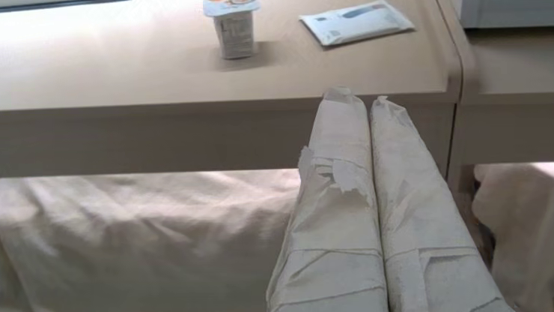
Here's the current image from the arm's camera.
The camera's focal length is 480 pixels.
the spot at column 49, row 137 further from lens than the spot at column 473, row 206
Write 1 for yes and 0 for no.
0
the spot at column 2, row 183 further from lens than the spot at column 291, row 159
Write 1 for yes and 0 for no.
1
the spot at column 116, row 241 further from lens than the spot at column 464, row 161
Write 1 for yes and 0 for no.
1
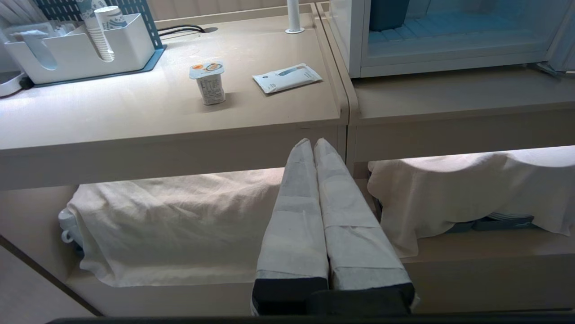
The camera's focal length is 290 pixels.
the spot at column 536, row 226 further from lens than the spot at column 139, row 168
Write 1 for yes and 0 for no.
1
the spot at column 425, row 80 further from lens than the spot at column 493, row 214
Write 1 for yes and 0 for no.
0
